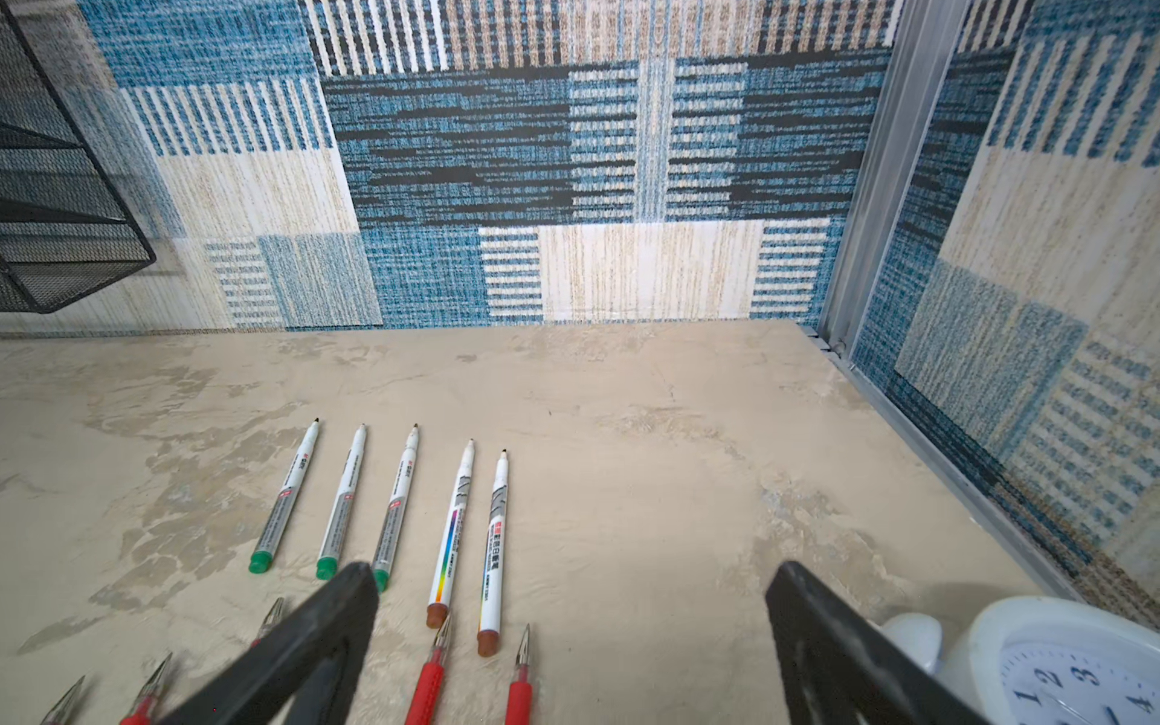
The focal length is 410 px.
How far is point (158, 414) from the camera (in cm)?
37.4
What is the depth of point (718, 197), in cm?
44.7
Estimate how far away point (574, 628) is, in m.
0.21
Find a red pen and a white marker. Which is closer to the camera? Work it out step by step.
Red pen: pixel (429, 686), depth ≈ 18.3 cm
White marker: pixel (453, 530), depth ≈ 25.0 cm
Compare the depths: 18.3 < 25.0
Answer: red pen
